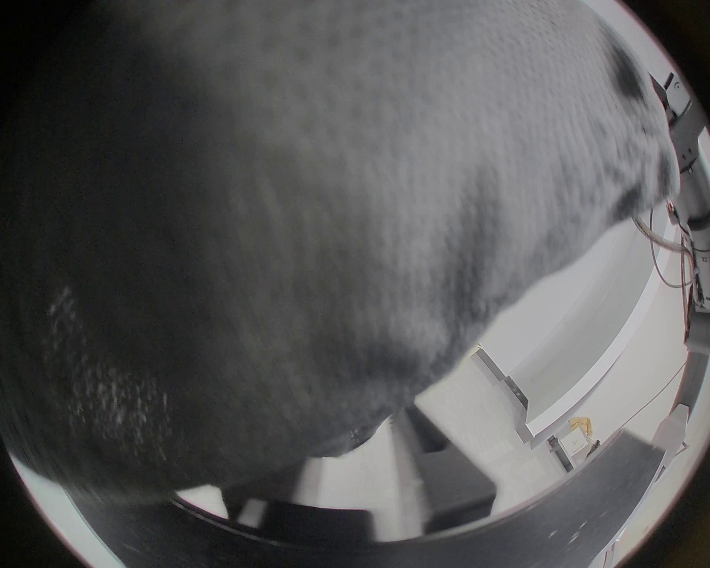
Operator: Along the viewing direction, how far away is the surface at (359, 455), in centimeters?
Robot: 40.4 cm
